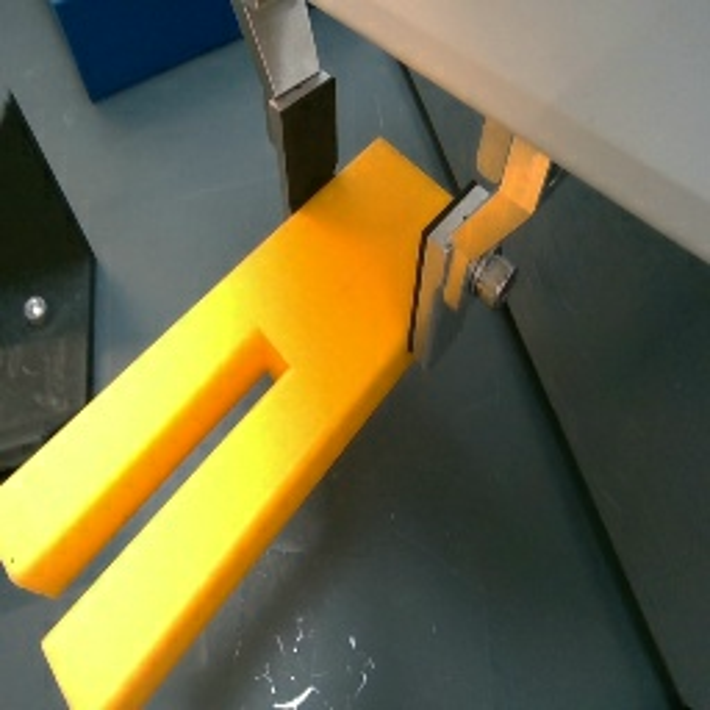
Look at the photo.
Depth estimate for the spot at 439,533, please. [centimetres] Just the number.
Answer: 18.0
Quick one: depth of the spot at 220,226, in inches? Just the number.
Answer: 9.8
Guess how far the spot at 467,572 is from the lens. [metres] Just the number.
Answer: 0.174
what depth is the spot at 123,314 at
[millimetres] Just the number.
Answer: 222
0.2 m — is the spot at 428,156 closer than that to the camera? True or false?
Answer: False.
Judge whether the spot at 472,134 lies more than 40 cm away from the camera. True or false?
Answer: False.
